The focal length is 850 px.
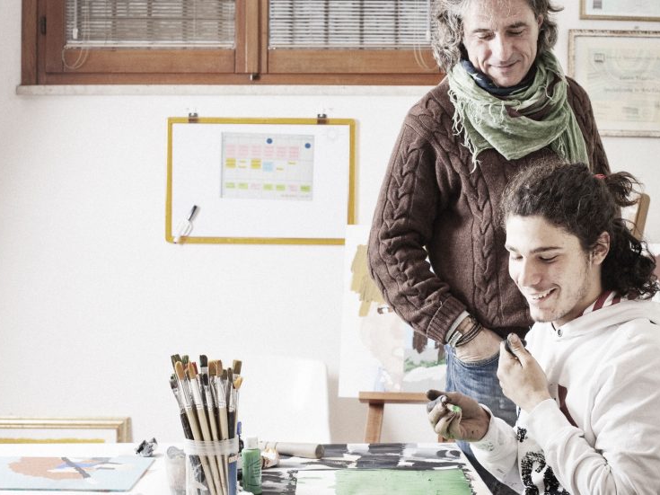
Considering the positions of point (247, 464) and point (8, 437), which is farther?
point (8, 437)

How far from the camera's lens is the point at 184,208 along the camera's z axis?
2.92 m

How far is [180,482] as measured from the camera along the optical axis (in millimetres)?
1383

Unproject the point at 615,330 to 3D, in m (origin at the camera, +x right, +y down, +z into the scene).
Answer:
(0.43, 0.13, 1.29)

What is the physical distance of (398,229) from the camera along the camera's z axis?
1761mm

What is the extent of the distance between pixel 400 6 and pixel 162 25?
84 cm

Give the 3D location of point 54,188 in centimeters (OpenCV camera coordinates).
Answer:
(-94, -20, 293)

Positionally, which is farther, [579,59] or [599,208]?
[579,59]

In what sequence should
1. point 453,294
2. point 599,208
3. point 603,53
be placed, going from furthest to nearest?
1. point 603,53
2. point 453,294
3. point 599,208

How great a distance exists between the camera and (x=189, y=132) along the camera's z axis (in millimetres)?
2910

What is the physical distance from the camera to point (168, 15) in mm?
2993

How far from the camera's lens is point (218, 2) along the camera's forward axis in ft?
9.79

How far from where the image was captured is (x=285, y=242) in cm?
290

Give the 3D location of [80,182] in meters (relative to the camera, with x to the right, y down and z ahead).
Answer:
(-0.86, -0.22, 2.93)

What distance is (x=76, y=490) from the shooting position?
1.41m

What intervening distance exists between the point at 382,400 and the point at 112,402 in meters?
0.95

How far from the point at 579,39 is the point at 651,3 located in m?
0.26

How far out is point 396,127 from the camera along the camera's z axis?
114 inches

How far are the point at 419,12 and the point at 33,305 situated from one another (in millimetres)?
1679

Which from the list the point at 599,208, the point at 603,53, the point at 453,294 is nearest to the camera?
the point at 599,208

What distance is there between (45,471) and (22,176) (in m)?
1.65

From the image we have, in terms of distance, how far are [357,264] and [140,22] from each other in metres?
1.16
